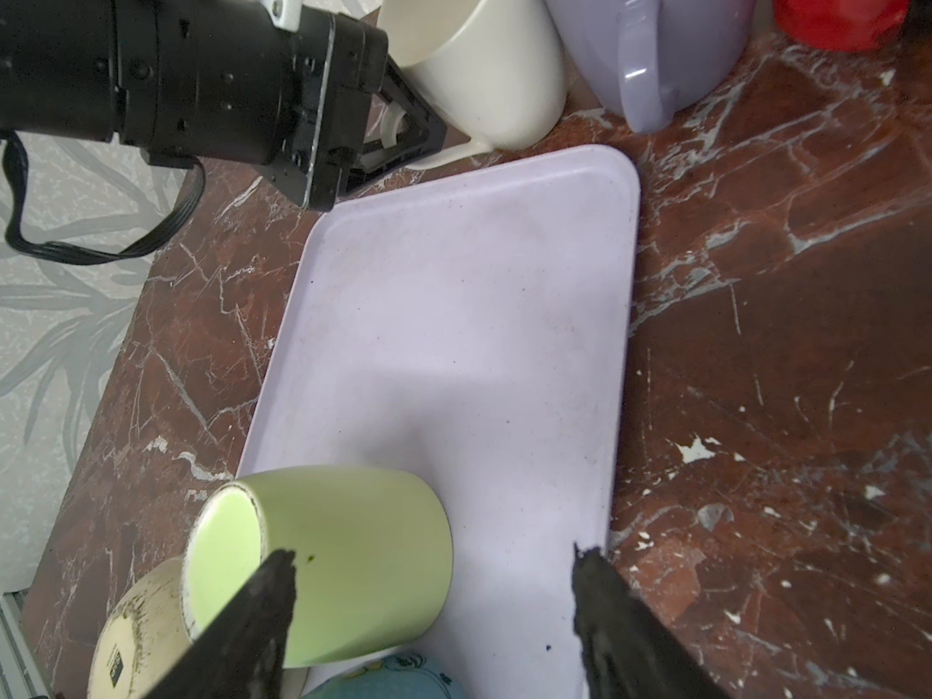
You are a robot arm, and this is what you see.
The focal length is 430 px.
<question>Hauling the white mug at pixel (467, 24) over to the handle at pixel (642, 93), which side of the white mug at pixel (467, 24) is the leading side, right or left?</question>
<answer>right</answer>
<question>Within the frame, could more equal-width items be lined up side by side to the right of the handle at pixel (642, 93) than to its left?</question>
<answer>no</answer>
